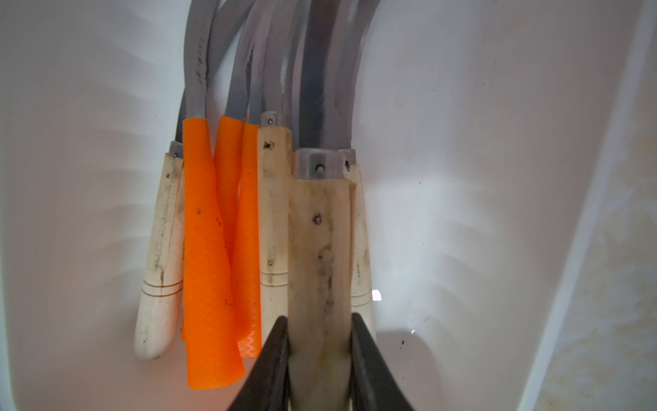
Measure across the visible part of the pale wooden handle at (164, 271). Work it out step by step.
Real size ~ 12.6 cm
Opposite edges: (152, 359), (180, 158)
Size in pixels = sqrt((180 - 152)**2 + (359 - 158)**2) = 203 px
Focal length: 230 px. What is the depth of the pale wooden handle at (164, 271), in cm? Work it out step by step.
Depth = focal length * real size / size in pixels = 230 * 12.6 / 203 = 14.3 cm
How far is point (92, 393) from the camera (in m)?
0.131
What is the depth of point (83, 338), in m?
0.135
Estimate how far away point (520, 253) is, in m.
0.116
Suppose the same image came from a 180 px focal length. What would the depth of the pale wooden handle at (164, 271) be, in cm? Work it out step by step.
Depth = focal length * real size / size in pixels = 180 * 12.6 / 203 = 11.2 cm
